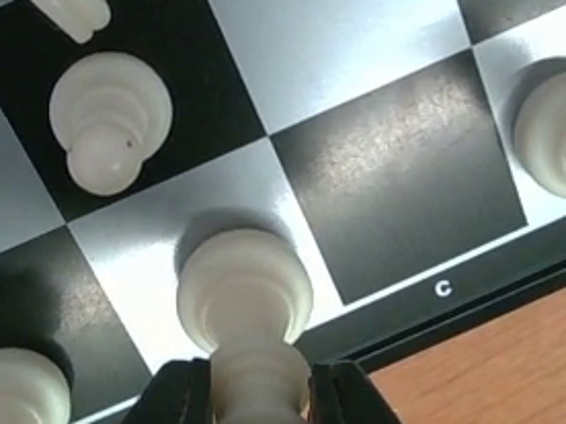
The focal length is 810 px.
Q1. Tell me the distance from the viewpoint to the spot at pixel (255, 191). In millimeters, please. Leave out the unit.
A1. 118

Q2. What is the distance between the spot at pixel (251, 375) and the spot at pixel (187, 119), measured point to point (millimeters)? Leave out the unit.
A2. 37

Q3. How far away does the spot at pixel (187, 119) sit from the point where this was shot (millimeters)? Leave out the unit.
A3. 111

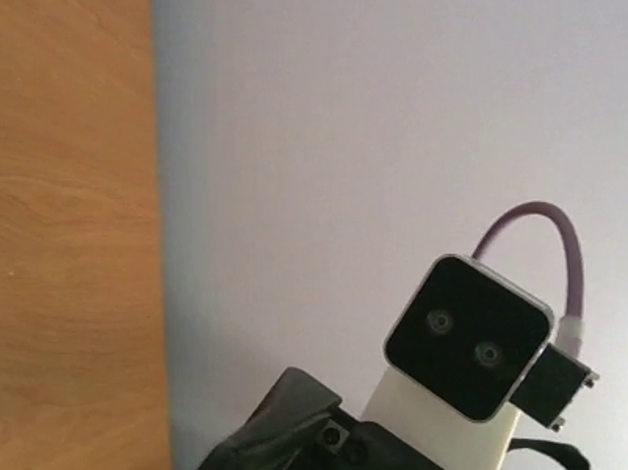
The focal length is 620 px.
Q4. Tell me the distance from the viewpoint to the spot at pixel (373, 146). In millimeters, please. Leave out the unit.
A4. 780

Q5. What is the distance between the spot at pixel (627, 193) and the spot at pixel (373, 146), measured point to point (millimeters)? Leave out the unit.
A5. 309

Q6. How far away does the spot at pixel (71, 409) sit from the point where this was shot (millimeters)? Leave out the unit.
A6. 525

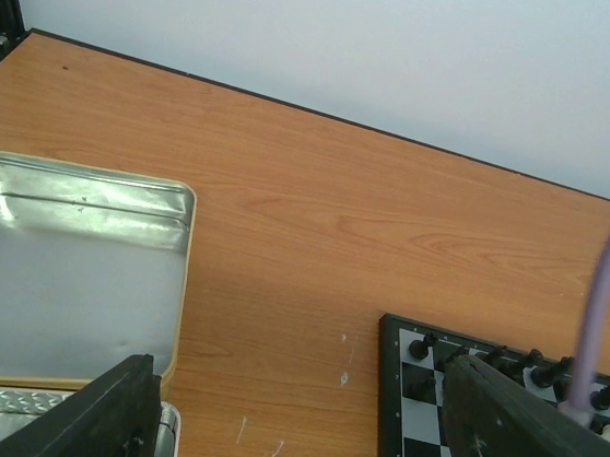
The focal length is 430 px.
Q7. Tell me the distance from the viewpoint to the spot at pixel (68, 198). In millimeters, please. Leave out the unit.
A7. 381

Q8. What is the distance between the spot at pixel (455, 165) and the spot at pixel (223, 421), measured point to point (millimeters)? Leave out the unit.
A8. 488

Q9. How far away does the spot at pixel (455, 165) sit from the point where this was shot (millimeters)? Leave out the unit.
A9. 636

